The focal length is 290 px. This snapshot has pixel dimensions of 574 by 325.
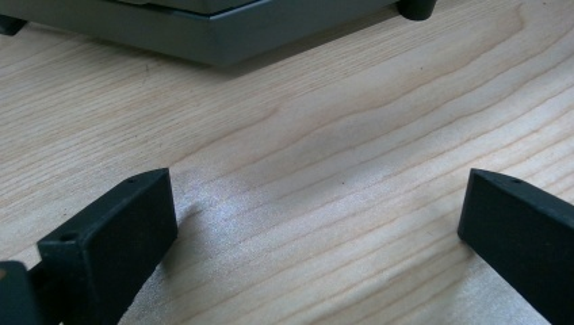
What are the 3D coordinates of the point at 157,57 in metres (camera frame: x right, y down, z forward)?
(-0.079, -0.065, 0.179)

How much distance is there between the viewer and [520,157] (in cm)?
14.6

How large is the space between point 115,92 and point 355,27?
0.499 feet

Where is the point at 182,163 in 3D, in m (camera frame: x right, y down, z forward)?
(-0.052, 0.000, 0.145)

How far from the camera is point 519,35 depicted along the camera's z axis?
18.8 cm

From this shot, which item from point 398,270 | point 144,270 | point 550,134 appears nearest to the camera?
point 144,270

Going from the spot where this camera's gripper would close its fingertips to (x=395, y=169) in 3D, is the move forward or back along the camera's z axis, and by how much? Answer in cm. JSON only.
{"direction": "forward", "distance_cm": 2.9}

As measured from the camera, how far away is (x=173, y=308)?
0.378 feet

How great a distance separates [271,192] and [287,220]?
1.5cm

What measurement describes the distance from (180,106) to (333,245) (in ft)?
0.357

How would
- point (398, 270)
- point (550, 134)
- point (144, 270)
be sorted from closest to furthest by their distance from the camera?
point (144, 270)
point (398, 270)
point (550, 134)

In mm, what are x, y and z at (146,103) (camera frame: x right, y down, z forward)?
(-78, -33, 163)

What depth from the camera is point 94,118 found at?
15.8 cm

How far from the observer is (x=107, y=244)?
6.3 centimetres

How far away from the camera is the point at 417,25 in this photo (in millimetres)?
192

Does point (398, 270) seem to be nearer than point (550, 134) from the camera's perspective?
Yes

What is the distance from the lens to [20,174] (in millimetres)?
143

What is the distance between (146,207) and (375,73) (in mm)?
144

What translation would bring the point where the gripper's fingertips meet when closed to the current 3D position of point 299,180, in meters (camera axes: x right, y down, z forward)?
(-0.004, 0.001, 0.027)

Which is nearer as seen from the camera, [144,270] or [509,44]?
[144,270]

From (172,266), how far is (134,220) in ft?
0.189

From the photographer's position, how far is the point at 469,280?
0.391 feet

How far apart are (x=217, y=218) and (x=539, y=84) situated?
194mm

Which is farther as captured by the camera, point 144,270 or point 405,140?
point 405,140

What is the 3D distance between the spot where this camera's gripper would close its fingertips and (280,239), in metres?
0.032

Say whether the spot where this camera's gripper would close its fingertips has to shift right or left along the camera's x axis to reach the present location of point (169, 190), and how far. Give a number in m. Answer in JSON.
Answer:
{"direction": "left", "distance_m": 0.046}

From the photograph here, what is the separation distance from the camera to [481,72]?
17.3 cm
